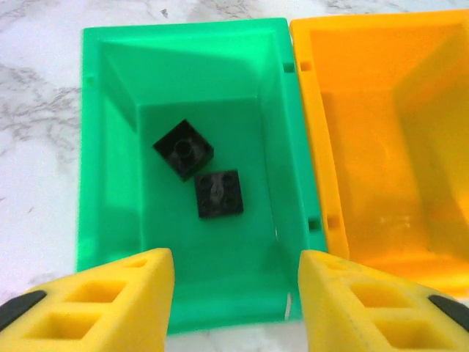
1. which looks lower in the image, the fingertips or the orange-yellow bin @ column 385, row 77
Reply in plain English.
The fingertips are lower in the image.
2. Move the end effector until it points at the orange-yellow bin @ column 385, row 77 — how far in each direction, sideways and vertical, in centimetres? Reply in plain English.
12.0 centimeters right and 2.7 centimeters up to line up with the orange-yellow bin.
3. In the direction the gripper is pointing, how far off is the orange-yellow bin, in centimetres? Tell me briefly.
Around 17.5 centimeters forward.
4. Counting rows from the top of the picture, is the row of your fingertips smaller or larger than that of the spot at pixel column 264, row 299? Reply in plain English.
The row number is smaller for the fingertips.
